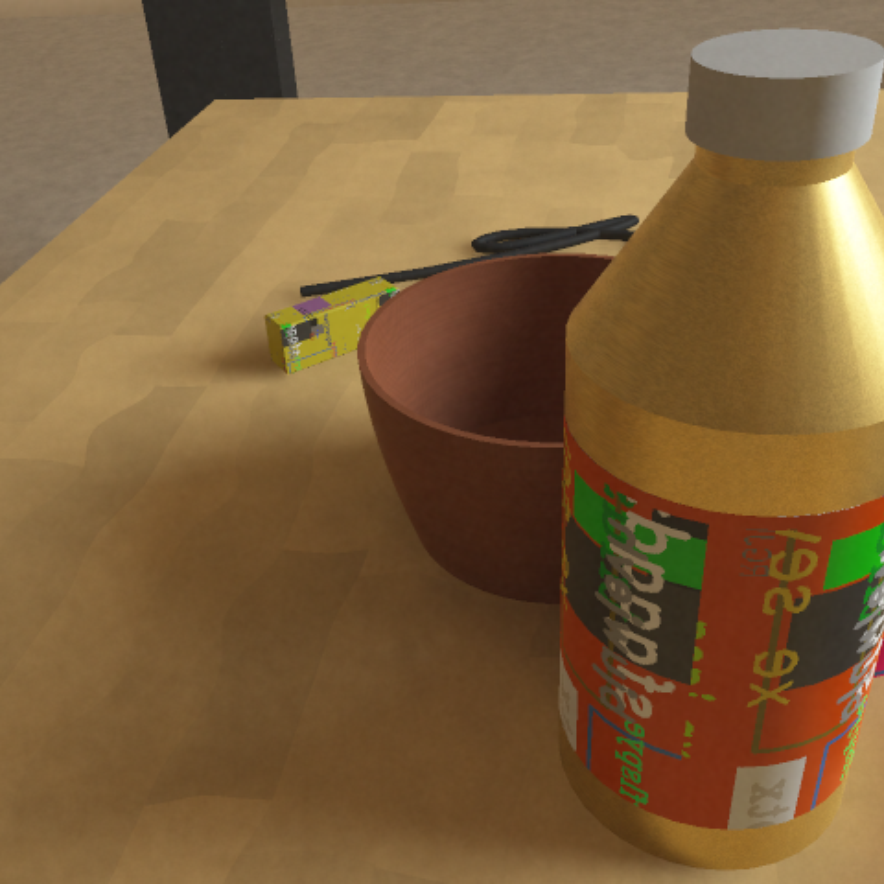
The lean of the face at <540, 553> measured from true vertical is 13°.
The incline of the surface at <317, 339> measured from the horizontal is 90°.
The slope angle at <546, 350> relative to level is 78°.
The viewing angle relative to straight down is 56°.
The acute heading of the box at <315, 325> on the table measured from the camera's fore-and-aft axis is 58°.
